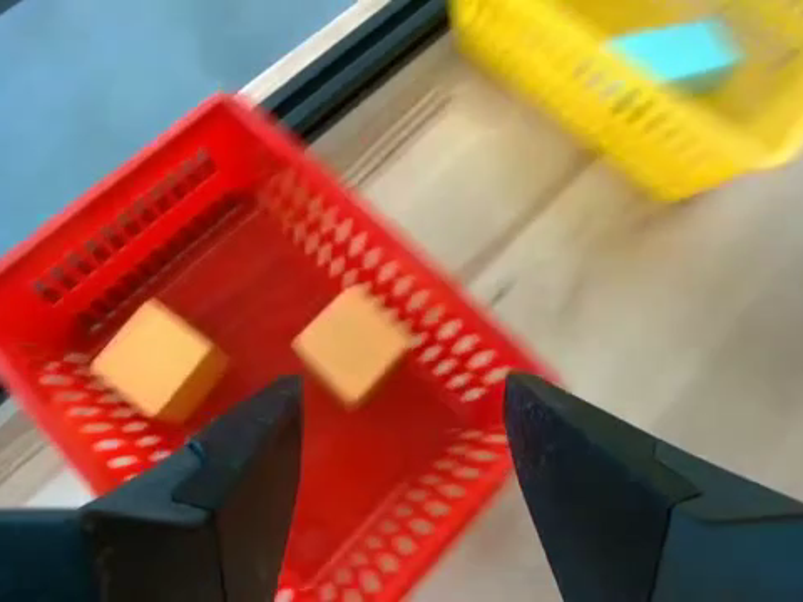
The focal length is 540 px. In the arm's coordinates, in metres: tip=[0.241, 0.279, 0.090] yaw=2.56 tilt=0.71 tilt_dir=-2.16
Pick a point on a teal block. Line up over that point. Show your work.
Teal block: at (676, 54)
Where the gripper would land: (389, 449)
Gap right in the picture ≈ 0.129 m
Gap up in the picture ≈ 0.165 m
Picture right, in the arm's axes = (cos(yaw), sin(yaw)) = (cos(2.56), sin(2.56)) = (-0.836, 0.549)
Picture up, in the arm's axes = (-sin(yaw), cos(yaw)) = (-0.549, -0.836)
Move = gap right * picture right + gap up * picture up = 0.129 * (-0.836, 0.549) + 0.165 * (-0.549, -0.836) = (-0.198, -0.067) m
New position = tip + move = (0.241, 0.279) + (-0.198, -0.067) = (0.043, 0.212) m
Distance to move = sqrt((-0.198)^2 + (-0.067)^2) = 0.209 m
Lined up before the move (within 0.02 m)? 0.209 >= 0.02, so no
